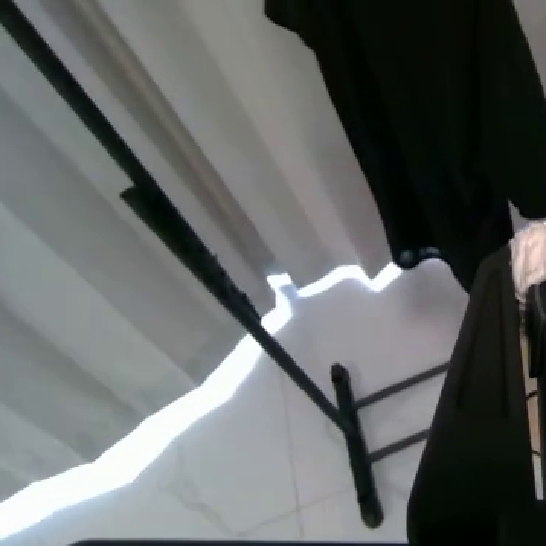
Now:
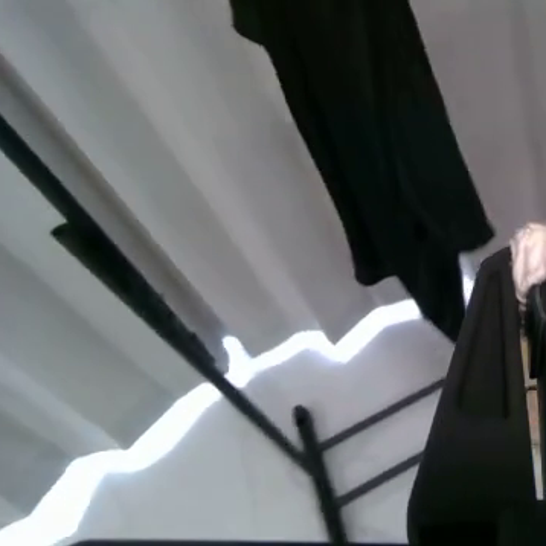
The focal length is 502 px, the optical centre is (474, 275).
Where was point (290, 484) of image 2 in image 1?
[326, 439]
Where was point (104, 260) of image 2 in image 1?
[166, 223]
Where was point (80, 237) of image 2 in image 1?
[145, 200]
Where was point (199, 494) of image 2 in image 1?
[242, 439]
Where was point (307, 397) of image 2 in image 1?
[345, 357]
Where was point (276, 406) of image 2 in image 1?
[316, 363]
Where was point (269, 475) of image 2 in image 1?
[306, 427]
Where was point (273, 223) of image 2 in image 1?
[321, 188]
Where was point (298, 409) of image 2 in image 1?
[335, 367]
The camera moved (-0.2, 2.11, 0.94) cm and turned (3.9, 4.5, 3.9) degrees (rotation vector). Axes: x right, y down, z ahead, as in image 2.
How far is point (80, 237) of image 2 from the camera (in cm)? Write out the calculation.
In image 1: (145, 200)
Lens distortion: small
With the camera's turn undone = (145, 200) rotated by (-3.9, -4.5, -3.9) degrees = (84, 256)
Parallax in y = 256 - 237 = 19 px
Pixels from centre = 256 - 275 = -19 px
Depth = (focal length × move down - pixels from centre × move ahead) / parallax = (502 × 2.11 - (-19) × 0.94) / 19 = (1059.22 - (-17.86)) / 19 = 1077.08 / 19 = 56.7 cm
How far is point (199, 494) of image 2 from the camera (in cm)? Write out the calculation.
In image 1: (242, 439)
Lens distortion: small
With the camera's turn undone = (242, 439) rotated by (-3.9, -4.5, -3.9) degrees = (199, 503)
Parallax in y = 503 - 494 = 9 px, too small to triangulate
Depth ≈ 107.0 cm
